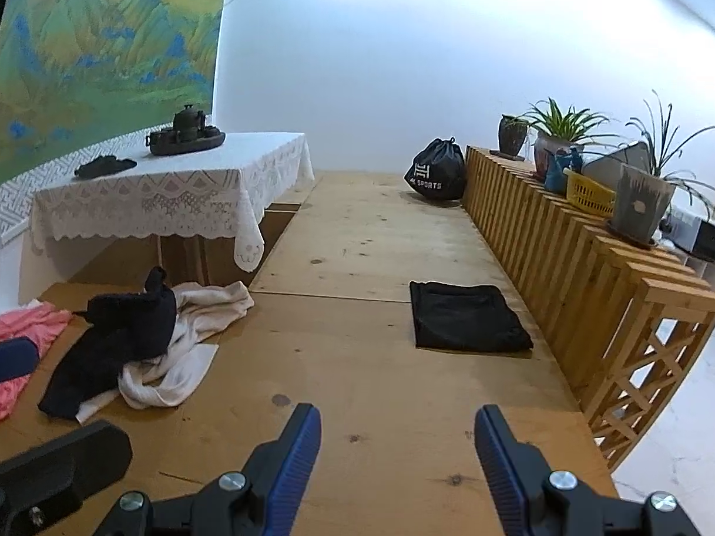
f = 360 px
Side to side, the width of the black bag at column 439, row 171 is about 9.6 in.
The black garment at column 475, row 319 is at a depth of 30.4 in.
Checking the black bag at column 439, row 171 against the yellow basket at column 592, row 197, the one with less depth is the yellow basket.
